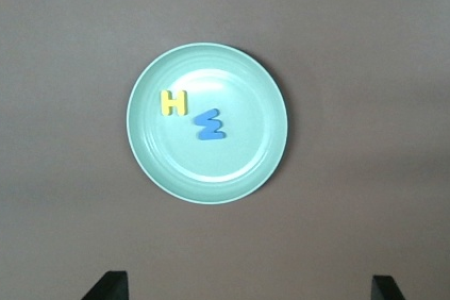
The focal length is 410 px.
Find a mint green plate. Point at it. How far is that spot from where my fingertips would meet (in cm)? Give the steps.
Where the fingertips would meet: pixel (250, 295), depth ≈ 16.4 cm
Mint green plate: pixel (207, 143), depth ≈ 52.9 cm
Forward = object depth − fingertip depth = 52.9 − 16.4 = 36.5 cm
Right of the fingertips ≈ -7.8 cm
Down from the fingertips ≈ -5.8 cm
Straight-line distance = √(forward² + right² + down²) = √(36.5² + (-7.8)² + (-5.8)²) = 37.8 cm
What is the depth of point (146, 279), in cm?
57.5
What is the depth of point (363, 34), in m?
0.497
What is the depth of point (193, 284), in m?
0.571
